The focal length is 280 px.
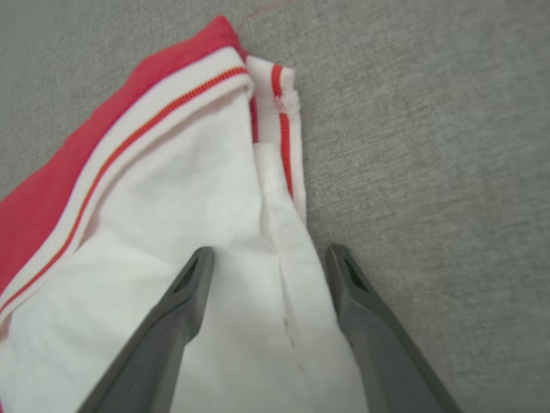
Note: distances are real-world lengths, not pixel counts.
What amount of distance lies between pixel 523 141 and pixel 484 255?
3.2cm

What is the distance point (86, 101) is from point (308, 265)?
0.468ft

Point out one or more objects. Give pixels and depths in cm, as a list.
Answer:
- white panel [175, 229]: 9.9 cm

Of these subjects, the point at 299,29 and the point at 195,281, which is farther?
the point at 299,29

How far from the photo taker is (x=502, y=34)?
83 mm

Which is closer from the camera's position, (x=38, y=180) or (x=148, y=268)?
(x=148, y=268)

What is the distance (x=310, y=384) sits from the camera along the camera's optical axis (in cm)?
8.3

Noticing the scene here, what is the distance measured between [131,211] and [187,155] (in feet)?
0.098

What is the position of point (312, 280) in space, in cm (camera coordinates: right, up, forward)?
(1.1, -2.3, 8.6)

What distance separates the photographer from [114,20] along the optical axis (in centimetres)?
15.3

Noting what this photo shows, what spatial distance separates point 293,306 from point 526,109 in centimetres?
8.5

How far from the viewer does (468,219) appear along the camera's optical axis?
0.077m

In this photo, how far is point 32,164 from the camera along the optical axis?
0.154 meters

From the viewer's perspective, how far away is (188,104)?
90mm

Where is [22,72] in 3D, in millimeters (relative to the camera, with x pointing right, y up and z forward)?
(-172, 92, 187)

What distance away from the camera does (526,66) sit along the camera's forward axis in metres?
0.080

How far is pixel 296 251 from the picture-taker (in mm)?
89

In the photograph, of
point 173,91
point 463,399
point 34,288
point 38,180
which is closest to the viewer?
point 463,399
